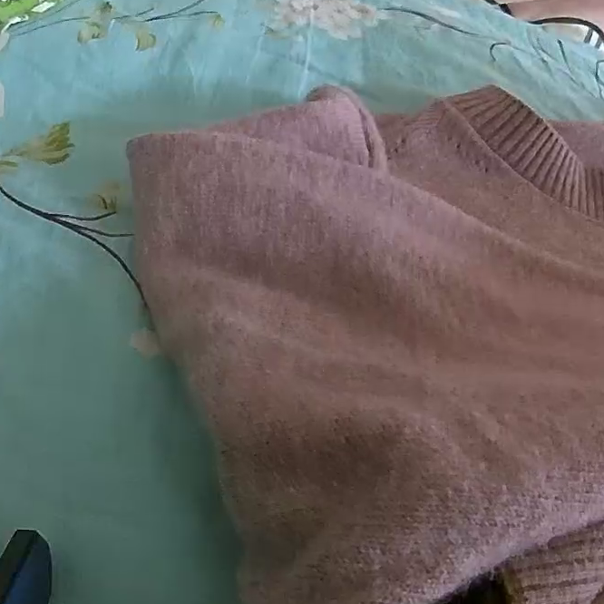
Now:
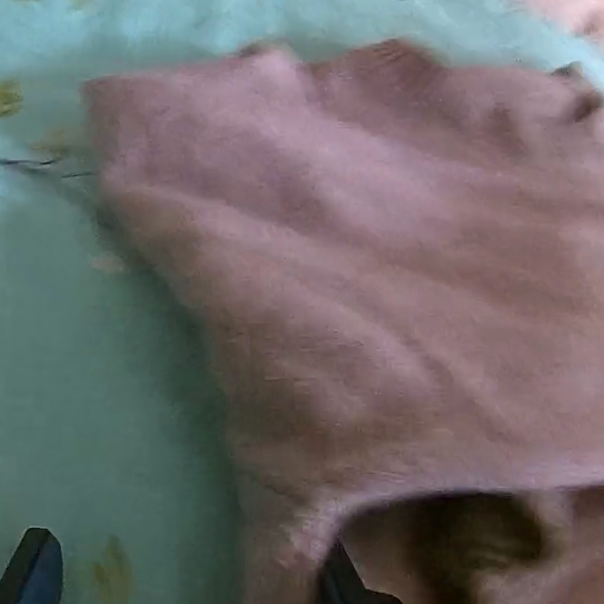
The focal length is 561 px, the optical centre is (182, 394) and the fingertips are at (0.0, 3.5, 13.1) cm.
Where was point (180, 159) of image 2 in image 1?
[217, 230]
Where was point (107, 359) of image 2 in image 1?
[132, 456]
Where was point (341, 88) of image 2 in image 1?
[422, 145]
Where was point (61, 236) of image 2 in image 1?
[99, 307]
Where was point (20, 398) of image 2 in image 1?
[30, 495]
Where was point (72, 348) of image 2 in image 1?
[94, 442]
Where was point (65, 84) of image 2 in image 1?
[118, 135]
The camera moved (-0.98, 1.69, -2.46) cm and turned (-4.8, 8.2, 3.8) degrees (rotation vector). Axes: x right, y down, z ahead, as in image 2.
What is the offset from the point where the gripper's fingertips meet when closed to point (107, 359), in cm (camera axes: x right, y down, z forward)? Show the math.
Same point in image 1: (132, 456)
Lens distortion: small
With the camera's turn undone = (132, 456) rotated by (4.8, -8.2, -3.8) degrees = (53, 416)
Parallax in y = 416 − 359 = 57 px
Pixels from centre = 416 − 394 = 22 px
Depth = (focal length × move down − pixels from centre × move ahead) / parallax = (561 × 1.69 − 22 × (-2.46)) / 57 = (948.09 − (-54.12)) / 57 = 1002.21 / 57 = 17.6 cm
Right of the camera = (x − centre x) × depth / focal length = (107 − 182) × 17.6 / 561 = -2.4 cm
Down from the camera = (y − centre y) × depth / focal length = (359 − 394) × 17.6 / 561 = -1.1 cm
From the fingertips = (right, down, depth) − fingertips = (-2.4, -1.1, 17.6) − (0.0, 3.5, 13.1) = (-2.4, -4.6, 4.5) cm
Between the fingers? no
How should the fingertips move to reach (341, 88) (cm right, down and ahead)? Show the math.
Same point in image 1: (422, 145)
Lens distortion: too large to triangulate
Depth by eye ≈ 24.6 cm
Right of the camera ≈ 8.1 cm
Down from the camera ≈ -15.5 cm
From the fingertips = (right, down, depth) − fingertips = (8.1, -15.5, 24.6) − (0.0, 3.5, 13.1) = (8.1, -19.0, 11.5) cm
Between the fingers? no
